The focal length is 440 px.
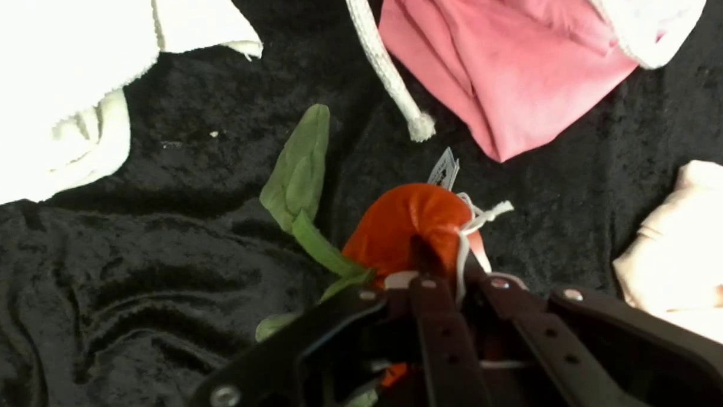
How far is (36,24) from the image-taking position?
23.6cm

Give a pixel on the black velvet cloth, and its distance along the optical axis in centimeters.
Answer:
(572,216), 33.5 centimeters

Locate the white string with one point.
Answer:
[463,252]

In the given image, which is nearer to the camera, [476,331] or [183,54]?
[476,331]

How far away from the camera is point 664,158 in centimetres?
33.0

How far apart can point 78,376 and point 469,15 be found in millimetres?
373

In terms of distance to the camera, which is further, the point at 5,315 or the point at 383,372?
the point at 5,315

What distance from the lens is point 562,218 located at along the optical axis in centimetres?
33.4

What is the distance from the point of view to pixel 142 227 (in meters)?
0.308

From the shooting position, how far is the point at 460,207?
0.162 m

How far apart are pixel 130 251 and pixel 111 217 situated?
27 millimetres

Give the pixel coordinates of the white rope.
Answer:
(388, 78)

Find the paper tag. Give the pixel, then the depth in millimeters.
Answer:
[444,171], 317 millimeters

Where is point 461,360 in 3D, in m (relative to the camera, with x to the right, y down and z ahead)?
(0.020, 0.032, 0.088)

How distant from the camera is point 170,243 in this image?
312mm

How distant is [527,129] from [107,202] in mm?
292

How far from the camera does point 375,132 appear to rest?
310mm

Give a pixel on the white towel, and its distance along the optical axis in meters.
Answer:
(49, 68), 0.245 meters

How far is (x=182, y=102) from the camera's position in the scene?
295 millimetres

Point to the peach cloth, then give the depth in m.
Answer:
(685, 239), 0.307 m

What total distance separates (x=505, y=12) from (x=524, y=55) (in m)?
0.030

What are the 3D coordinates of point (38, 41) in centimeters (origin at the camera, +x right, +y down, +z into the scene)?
(-17.7, -8.9, 23.9)

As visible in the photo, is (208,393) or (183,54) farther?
(183,54)
